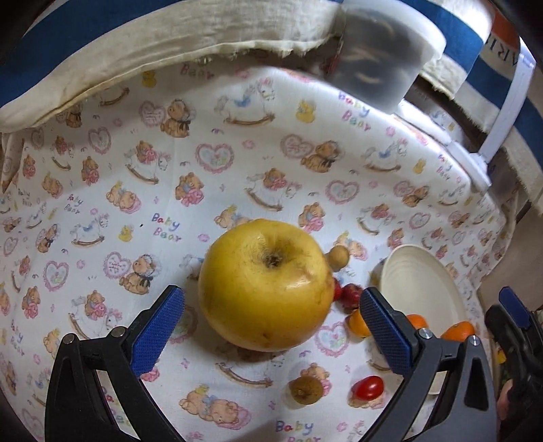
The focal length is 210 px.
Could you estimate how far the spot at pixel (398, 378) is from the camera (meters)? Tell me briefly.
From the viewpoint of this photo, the spot at pixel (398, 378) is 0.139 meters away.

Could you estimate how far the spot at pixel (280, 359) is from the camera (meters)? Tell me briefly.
From the viewpoint of this photo, the spot at pixel (280, 359) is 0.138 meters away.

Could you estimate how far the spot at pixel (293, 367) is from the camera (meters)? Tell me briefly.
From the viewpoint of this photo, the spot at pixel (293, 367) is 0.135 meters away.

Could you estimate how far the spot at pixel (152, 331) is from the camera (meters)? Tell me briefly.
From the viewpoint of this photo, the spot at pixel (152, 331) is 0.069 meters away.

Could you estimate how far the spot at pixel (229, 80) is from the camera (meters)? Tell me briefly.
From the viewpoint of this photo, the spot at pixel (229, 80) is 0.125 meters away.

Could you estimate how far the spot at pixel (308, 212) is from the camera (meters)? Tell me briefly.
From the viewpoint of this photo, the spot at pixel (308, 212) is 0.223 meters away.

